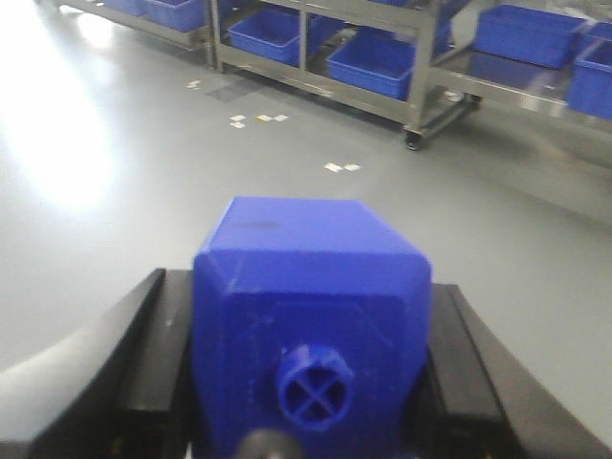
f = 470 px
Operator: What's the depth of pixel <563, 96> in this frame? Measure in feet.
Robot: 5.4 ft.
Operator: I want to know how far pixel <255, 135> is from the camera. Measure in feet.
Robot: 7.2 ft.
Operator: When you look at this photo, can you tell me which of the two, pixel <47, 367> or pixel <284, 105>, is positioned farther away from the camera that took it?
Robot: Pixel <284, 105>.
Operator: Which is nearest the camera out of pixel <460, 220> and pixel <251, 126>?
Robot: Pixel <460, 220>.
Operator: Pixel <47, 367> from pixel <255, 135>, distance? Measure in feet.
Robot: 7.1 ft.
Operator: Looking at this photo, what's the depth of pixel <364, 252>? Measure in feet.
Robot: 0.3 ft.
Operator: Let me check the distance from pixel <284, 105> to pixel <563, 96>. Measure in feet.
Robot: 4.2 ft.
